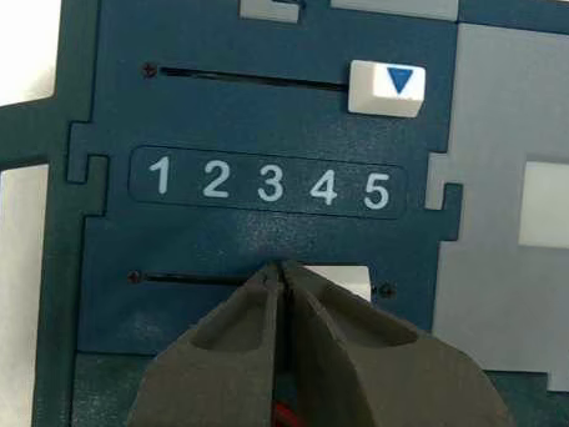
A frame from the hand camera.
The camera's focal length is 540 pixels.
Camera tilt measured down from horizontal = 80°
